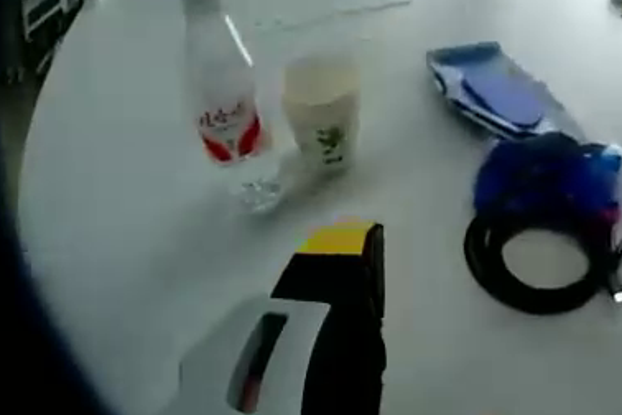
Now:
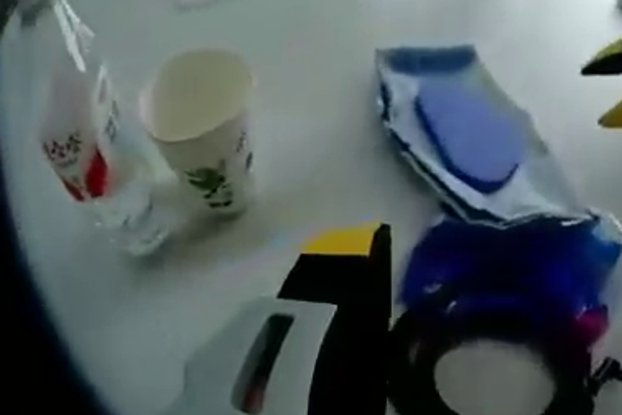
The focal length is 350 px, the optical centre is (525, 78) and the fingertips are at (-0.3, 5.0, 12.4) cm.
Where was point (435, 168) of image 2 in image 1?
[488, 117]
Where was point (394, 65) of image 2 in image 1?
[440, 60]
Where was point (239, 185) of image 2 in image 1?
[350, 143]
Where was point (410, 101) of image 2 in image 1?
[458, 82]
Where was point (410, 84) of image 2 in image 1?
[455, 72]
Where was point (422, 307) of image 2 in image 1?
[489, 207]
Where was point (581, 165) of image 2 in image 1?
[590, 116]
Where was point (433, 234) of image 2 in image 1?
[493, 156]
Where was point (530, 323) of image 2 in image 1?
[565, 218]
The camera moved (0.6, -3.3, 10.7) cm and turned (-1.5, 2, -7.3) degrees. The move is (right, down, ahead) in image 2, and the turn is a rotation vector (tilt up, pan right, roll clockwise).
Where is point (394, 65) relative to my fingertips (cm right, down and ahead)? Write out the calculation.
Match in image 1: (440, 60)
Lens distortion: too large to triangulate
Depth ~ 29.6 cm
Right of the camera ~ -11.7 cm
Down from the camera ~ -1.2 cm
Offset = (right, down, depth) - fingertips = (-11.7, -1.2, 29.6) - (-0.3, 5.0, 12.4) = (-11.4, -6.2, 17.2) cm
Between the fingers? no
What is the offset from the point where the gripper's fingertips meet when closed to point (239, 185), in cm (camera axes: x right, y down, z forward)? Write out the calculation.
Match in image 1: (350, 143)
Lens distortion: too large to triangulate
Depth ~ 14.1 cm
Right of the camera ~ -16.2 cm
Down from the camera ~ 6.1 cm
Offset = (right, down, depth) - fingertips = (-16.2, 6.1, 14.1) - (-0.3, 5.0, 12.4) = (-15.9, 1.1, 1.7) cm
Between the fingers? no
